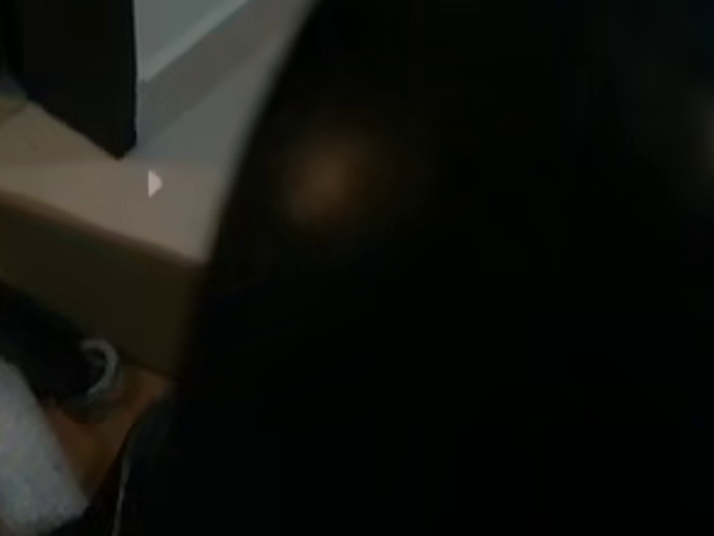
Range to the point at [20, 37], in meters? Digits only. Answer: 0.904
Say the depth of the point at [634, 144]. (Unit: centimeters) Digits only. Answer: 7.7
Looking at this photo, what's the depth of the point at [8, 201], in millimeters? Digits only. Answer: 695
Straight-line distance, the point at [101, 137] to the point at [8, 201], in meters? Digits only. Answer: 0.256
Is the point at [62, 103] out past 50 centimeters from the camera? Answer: Yes
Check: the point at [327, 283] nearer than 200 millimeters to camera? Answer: Yes
